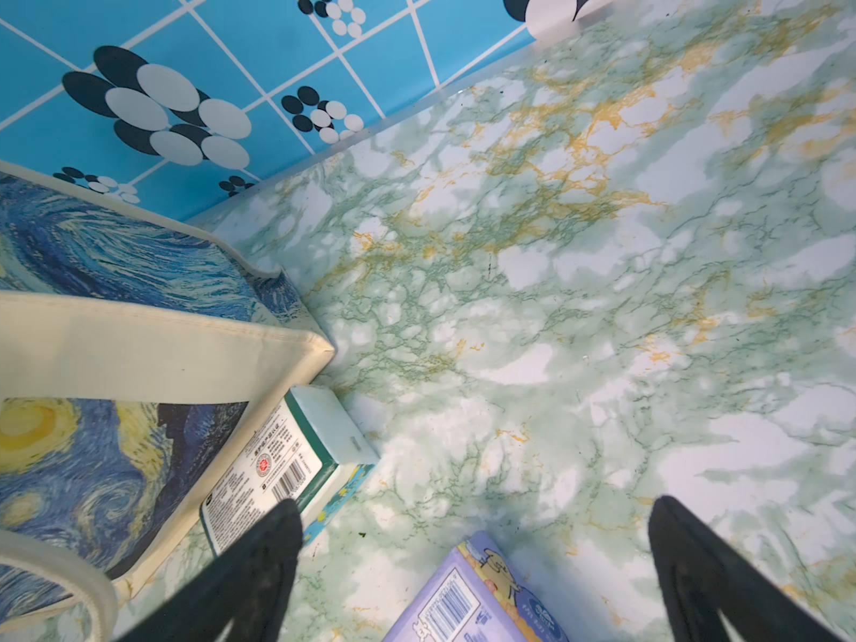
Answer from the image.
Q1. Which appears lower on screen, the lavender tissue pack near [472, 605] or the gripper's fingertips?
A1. The lavender tissue pack near [472, 605].

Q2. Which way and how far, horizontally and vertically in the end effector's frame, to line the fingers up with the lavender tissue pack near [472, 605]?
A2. Right: 0.3 centimeters, down: 15.6 centimeters.

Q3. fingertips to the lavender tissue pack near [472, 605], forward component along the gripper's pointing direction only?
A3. Approximately 5.8 centimeters.

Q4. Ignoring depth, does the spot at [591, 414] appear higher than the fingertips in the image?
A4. Yes.

